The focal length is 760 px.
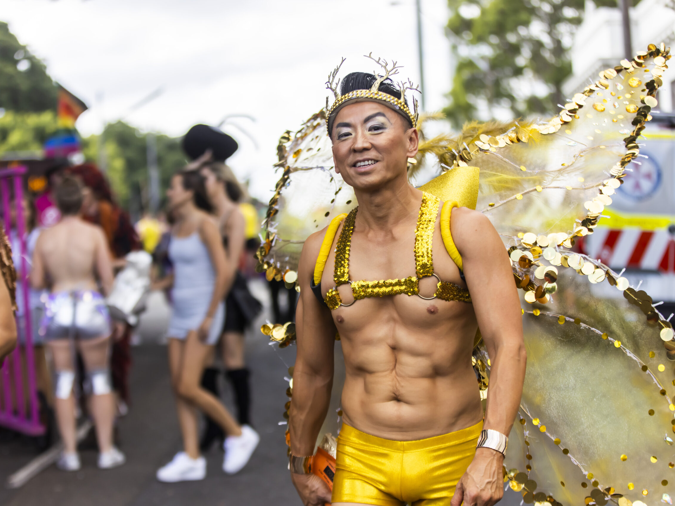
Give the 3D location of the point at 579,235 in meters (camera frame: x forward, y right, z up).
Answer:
(2.44, 0.78, 0.05)

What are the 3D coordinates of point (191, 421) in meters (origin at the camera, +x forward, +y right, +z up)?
(5.27, -1.02, -1.18)

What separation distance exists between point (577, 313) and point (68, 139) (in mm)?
9348

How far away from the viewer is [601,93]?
2.53m

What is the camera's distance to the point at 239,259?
5.52 meters

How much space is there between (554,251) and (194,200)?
3.44 meters

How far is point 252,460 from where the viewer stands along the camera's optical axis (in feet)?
18.3

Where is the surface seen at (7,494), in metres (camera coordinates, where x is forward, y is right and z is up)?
(5.03, -2.20, -1.61)

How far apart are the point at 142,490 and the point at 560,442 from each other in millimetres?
3352

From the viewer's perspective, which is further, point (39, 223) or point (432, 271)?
point (39, 223)

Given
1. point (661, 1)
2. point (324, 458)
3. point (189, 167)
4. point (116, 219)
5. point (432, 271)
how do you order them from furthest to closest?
1. point (661, 1)
2. point (116, 219)
3. point (189, 167)
4. point (324, 458)
5. point (432, 271)

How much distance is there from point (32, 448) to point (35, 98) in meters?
10.9

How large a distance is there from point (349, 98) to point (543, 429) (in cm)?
126

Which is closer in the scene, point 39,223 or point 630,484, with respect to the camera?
point 630,484

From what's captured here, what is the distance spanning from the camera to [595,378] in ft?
8.28

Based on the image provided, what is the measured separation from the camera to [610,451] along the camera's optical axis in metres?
2.47

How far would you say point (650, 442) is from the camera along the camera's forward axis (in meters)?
2.44

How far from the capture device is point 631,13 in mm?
21270

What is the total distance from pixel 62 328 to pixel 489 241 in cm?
404

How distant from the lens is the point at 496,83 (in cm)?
2839

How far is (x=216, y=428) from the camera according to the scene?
590 centimetres

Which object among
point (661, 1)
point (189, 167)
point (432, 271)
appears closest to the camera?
point (432, 271)
